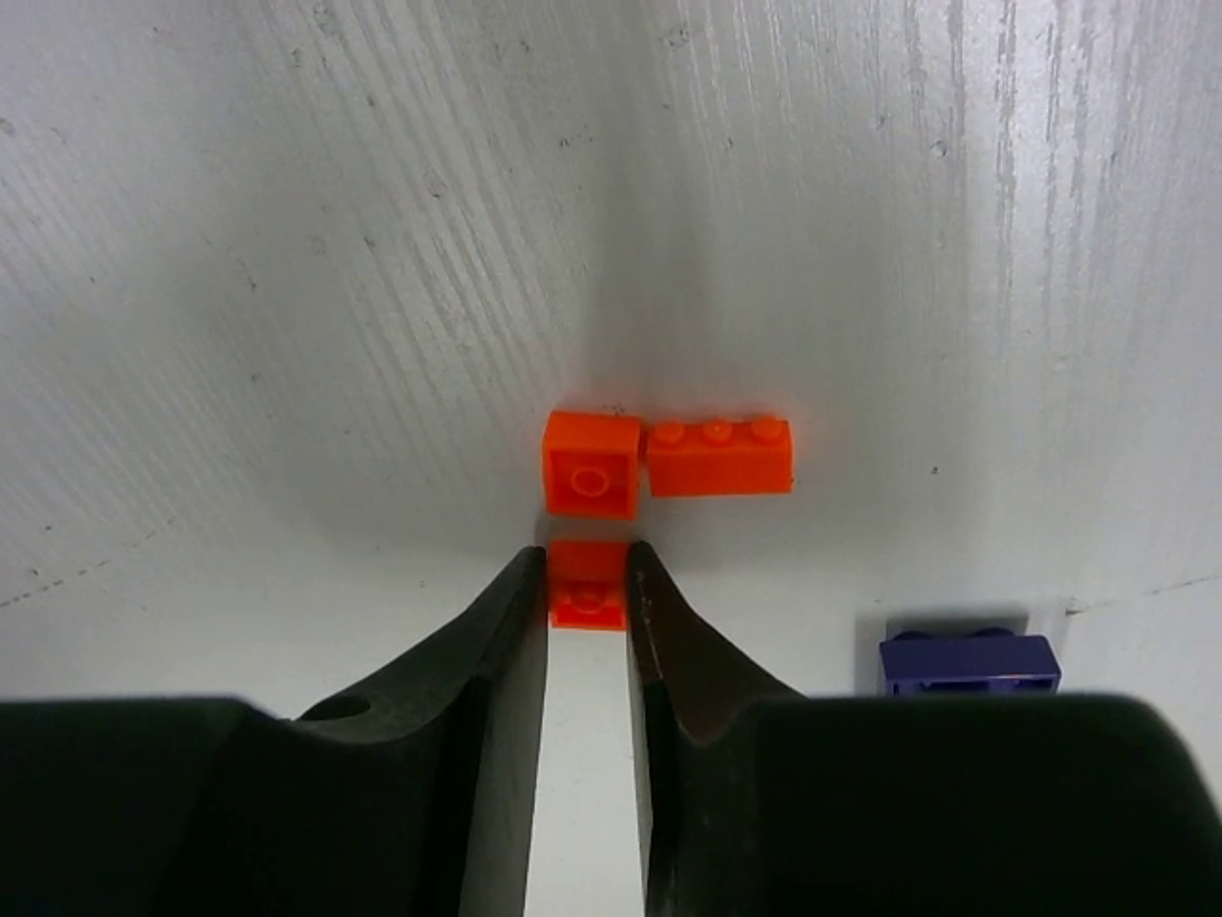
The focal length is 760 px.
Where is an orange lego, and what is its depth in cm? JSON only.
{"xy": [718, 457], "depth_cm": 12.3}
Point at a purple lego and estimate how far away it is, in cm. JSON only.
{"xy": [990, 660], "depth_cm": 14.2}
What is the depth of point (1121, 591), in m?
0.139
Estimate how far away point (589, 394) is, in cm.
12.5
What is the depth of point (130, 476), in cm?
14.9
